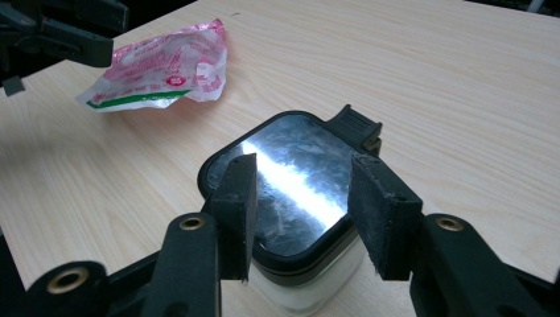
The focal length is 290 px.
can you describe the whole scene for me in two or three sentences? a black gripper is reaching over a container with a shiny, dark-rimmed lid on a light wood-grain table. a crinkled pink and white plastic package lies further back on the left, and part of some other black equipment shows in the top left corner.
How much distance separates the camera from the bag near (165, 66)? Approx. 323mm.
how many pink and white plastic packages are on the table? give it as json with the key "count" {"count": 1}
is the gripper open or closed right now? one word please open
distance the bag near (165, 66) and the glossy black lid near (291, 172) Approx. 258mm.
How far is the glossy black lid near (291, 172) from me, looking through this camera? Approx. 133mm.
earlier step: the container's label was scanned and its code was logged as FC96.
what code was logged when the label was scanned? the code logged from the label was FC96.
